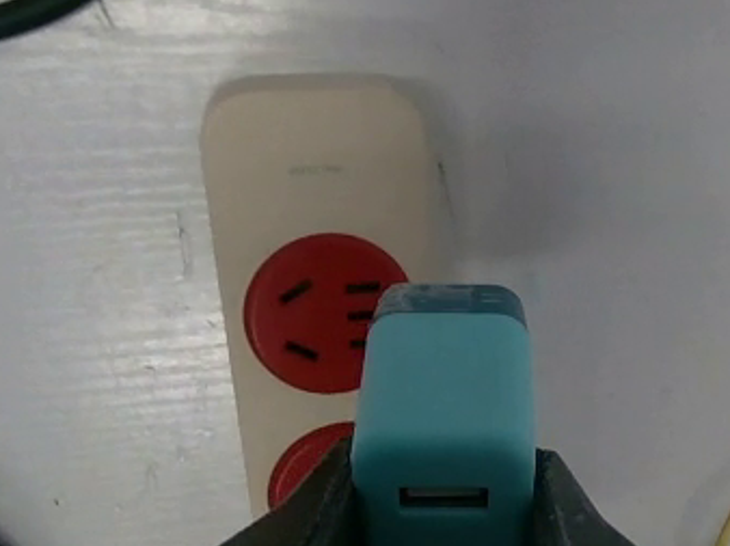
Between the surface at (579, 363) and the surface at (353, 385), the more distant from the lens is the surface at (579, 363).
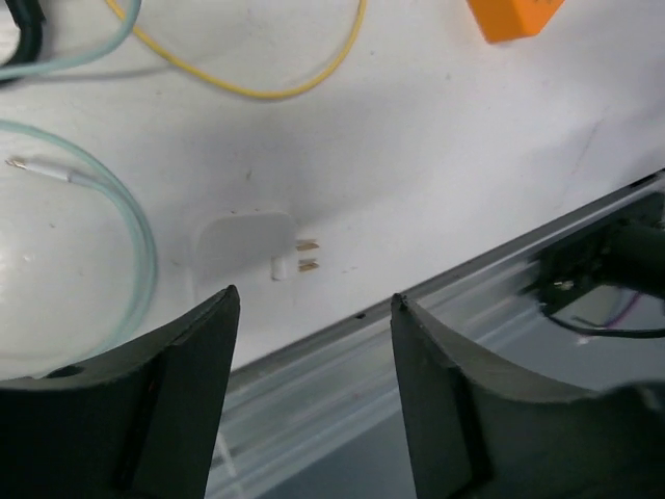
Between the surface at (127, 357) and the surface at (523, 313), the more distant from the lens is the surface at (523, 313).
